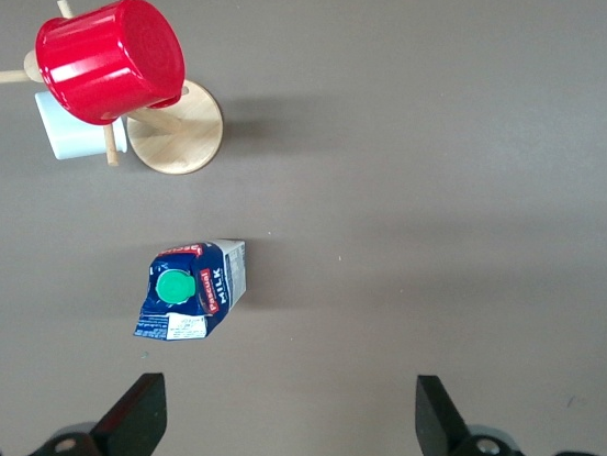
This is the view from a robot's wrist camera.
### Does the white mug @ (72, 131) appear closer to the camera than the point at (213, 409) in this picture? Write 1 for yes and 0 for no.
1

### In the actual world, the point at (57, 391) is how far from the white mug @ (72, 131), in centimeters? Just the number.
41.1

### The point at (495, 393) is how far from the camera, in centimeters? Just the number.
60.8

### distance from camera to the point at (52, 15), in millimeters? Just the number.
571

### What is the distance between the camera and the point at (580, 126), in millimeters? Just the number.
567

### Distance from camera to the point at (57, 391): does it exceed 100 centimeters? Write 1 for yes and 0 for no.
0

